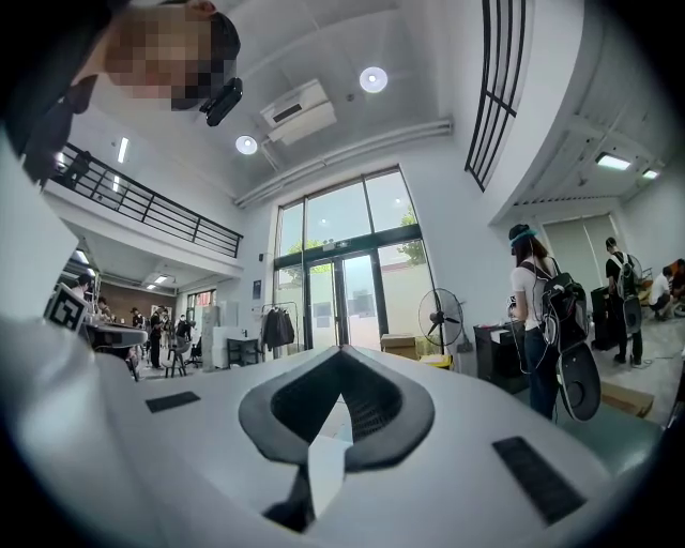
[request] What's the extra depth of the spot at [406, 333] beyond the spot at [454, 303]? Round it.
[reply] around 0.4 m
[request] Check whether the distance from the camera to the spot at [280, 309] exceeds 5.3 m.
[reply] nope
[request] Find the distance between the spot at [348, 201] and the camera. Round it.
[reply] around 3.4 m
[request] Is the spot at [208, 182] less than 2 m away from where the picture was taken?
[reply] nope
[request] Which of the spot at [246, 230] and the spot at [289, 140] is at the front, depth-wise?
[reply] the spot at [289, 140]
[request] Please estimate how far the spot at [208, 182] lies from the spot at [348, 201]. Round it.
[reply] around 3.7 m
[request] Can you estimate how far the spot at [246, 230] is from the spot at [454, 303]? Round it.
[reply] around 5.0 m
